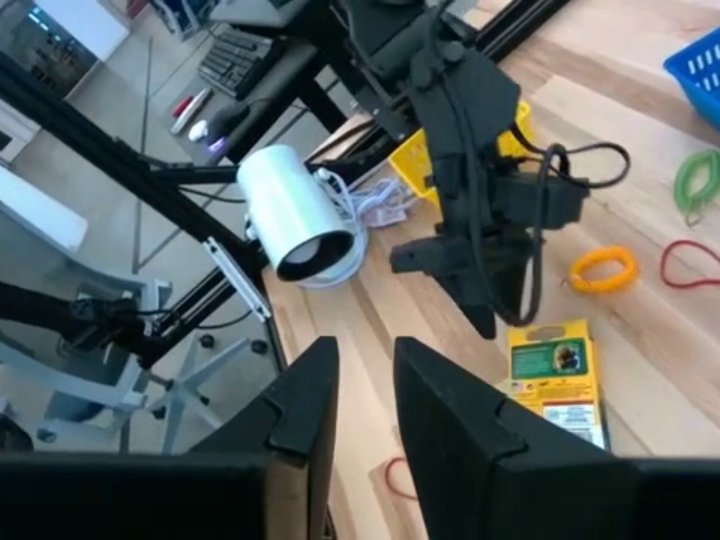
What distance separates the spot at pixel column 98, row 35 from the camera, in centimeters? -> 471.5 centimeters
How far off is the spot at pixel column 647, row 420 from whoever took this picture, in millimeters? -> 380 millimeters
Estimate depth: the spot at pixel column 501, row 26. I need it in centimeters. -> 73.5 centimeters
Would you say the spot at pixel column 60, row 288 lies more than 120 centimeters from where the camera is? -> yes
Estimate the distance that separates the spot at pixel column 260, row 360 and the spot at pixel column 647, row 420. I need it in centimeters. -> 173.3 centimeters
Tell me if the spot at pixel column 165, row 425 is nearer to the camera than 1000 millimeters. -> no
